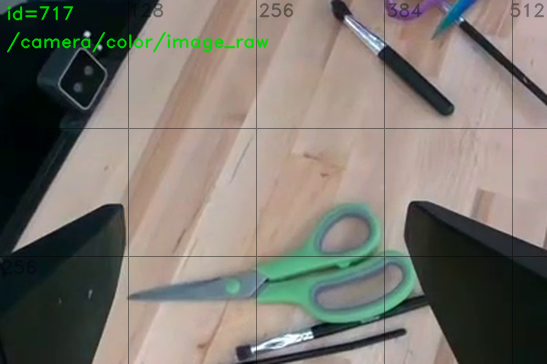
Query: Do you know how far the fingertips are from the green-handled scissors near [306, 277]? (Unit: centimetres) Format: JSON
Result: {"answer_cm": 19.8}
